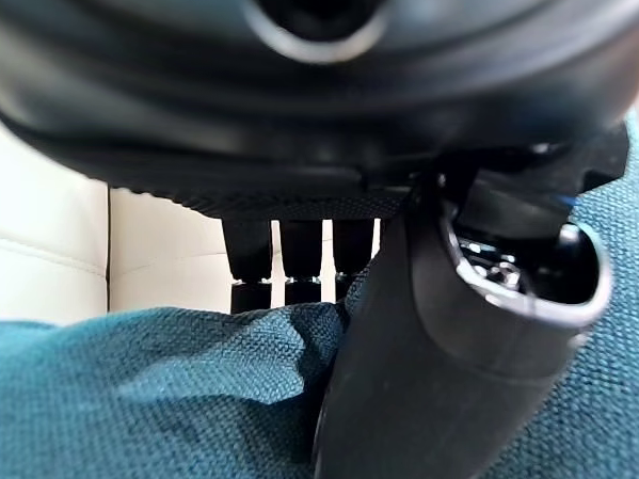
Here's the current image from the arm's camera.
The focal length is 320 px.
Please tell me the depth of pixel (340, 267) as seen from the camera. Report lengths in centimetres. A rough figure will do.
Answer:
14 centimetres.
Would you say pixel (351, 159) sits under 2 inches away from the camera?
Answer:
No.
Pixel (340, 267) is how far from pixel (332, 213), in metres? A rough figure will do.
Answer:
0.05 metres.
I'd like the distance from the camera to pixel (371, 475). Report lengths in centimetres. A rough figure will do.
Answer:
7 centimetres.
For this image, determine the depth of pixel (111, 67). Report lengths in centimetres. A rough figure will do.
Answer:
5 centimetres.
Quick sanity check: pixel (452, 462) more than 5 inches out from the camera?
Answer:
No.
